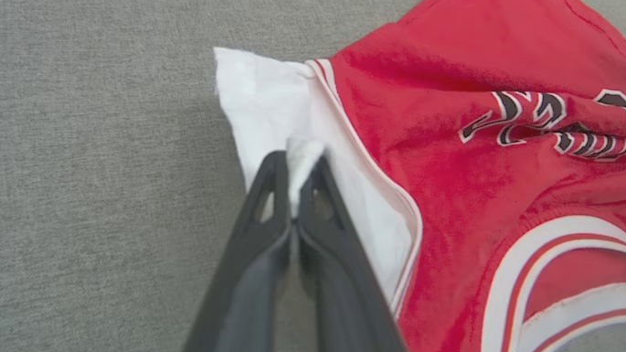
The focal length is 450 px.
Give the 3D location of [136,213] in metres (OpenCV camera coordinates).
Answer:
(-0.072, 0.015, 0.180)

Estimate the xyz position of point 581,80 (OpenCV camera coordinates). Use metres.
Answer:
(0.190, -0.069, 0.322)

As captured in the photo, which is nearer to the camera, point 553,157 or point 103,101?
point 103,101

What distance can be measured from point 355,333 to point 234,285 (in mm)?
19

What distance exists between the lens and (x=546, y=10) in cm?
35.3

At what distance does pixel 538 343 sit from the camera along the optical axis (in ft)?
0.765

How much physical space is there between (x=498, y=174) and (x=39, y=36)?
0.244m

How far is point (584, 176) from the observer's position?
275 mm

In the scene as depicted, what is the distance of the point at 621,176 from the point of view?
0.275 meters

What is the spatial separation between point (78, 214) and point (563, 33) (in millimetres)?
359

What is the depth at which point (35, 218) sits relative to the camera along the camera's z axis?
0.165 m

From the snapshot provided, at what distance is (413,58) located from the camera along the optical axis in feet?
0.792

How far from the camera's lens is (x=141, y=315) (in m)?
0.169

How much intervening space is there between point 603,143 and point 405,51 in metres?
0.135

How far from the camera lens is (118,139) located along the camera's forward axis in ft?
0.613

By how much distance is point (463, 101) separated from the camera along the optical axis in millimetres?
239

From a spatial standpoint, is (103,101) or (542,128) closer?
(103,101)

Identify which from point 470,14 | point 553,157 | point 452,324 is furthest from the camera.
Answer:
point 470,14

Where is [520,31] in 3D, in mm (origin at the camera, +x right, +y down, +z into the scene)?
(151, -106, 327)

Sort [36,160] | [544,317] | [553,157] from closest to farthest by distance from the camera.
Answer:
[36,160] < [544,317] < [553,157]

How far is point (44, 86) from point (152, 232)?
0.267 ft

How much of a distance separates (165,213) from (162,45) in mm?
87
